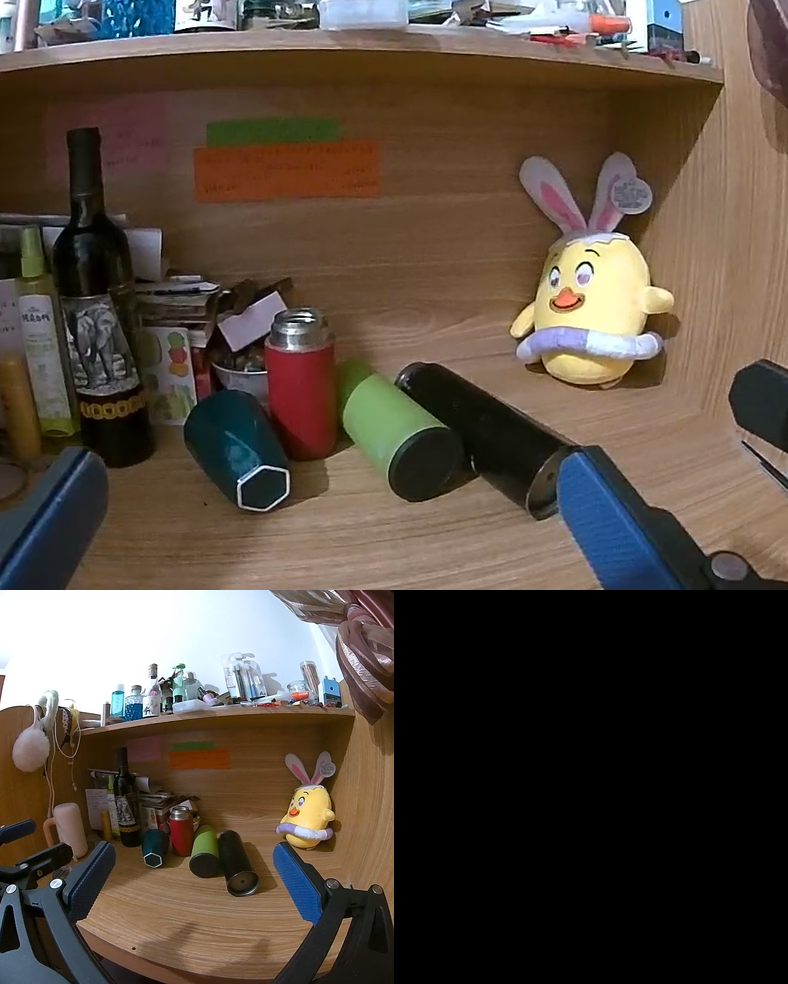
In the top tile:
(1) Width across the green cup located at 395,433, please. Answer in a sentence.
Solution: The green cup located at 395,433 is approximately 2.3 inches in width.
